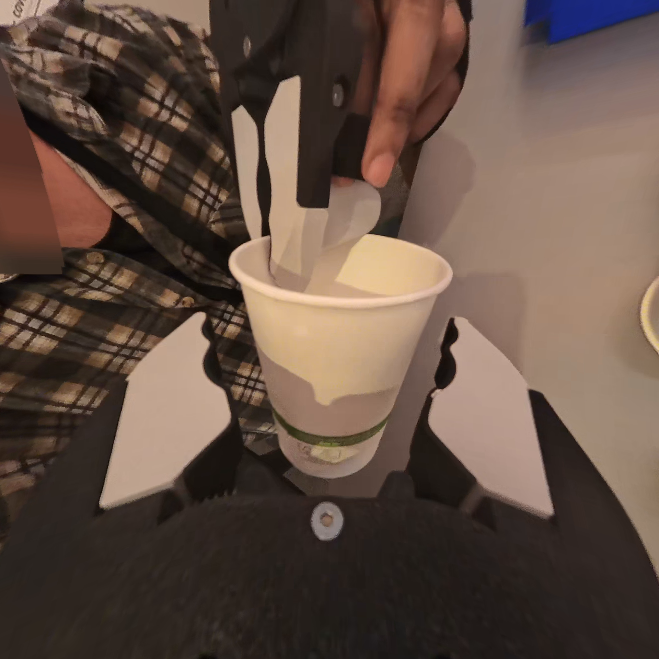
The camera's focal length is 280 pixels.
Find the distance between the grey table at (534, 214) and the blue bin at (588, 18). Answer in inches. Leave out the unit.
6.4

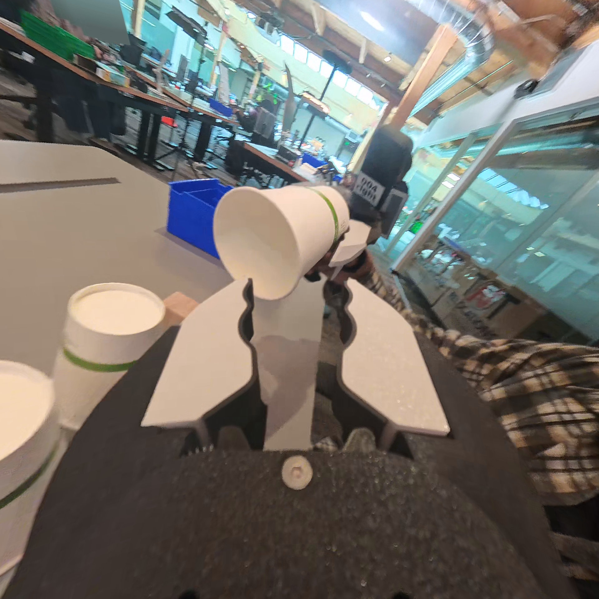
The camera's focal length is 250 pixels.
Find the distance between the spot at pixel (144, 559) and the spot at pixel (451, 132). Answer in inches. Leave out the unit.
251.6

